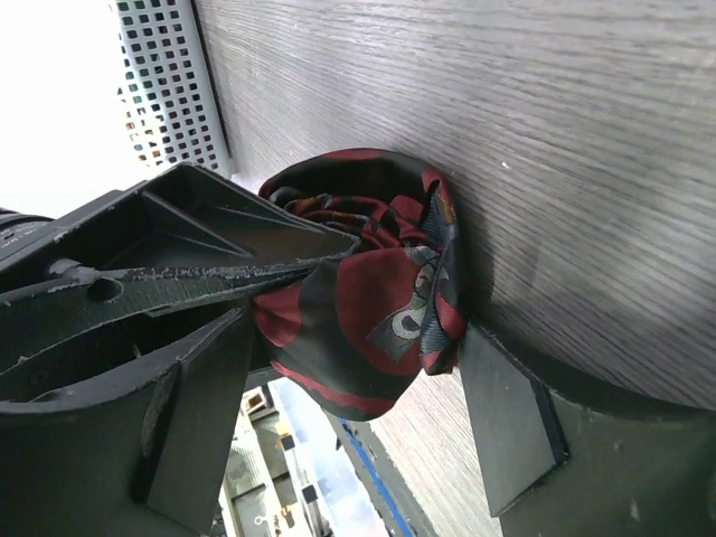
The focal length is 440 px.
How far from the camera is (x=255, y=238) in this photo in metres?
0.17

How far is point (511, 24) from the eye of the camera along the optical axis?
0.316 feet

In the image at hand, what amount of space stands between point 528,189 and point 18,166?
0.78m

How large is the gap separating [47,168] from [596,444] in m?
0.81

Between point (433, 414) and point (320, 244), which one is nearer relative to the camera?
point (320, 244)

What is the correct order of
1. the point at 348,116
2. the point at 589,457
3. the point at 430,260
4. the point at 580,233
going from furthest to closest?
the point at 348,116
the point at 430,260
the point at 580,233
the point at 589,457

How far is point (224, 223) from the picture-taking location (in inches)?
6.90

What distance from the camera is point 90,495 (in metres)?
0.07

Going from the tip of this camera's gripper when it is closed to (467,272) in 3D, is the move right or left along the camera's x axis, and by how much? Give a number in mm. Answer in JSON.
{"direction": "right", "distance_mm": 36}

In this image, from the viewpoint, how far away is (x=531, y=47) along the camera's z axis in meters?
0.09

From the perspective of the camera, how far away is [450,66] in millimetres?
119

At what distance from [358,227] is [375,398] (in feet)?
0.21

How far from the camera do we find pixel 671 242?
79 mm

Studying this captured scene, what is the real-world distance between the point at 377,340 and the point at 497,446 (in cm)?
5.0

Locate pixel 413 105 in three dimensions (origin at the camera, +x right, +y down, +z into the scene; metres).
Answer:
(0.017, -0.052, 0.141)

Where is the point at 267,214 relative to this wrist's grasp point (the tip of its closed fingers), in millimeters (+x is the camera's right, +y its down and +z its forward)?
(-33, -39, 23)

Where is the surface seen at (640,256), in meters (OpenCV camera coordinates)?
(0.056, -0.002, 0.086)

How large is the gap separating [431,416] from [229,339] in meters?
0.12

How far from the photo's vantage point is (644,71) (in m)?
0.07

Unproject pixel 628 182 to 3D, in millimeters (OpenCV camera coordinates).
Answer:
(52, -16, 83)

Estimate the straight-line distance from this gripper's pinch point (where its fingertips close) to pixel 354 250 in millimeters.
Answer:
27

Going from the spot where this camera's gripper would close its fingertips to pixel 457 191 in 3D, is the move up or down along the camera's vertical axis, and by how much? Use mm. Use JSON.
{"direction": "up", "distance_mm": 41}

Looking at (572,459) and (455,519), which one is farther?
(455,519)

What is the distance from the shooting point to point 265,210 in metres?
0.17

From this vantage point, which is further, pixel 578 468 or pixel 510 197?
pixel 510 197

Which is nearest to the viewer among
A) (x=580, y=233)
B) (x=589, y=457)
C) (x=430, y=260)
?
(x=589, y=457)

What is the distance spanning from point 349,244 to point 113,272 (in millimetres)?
78
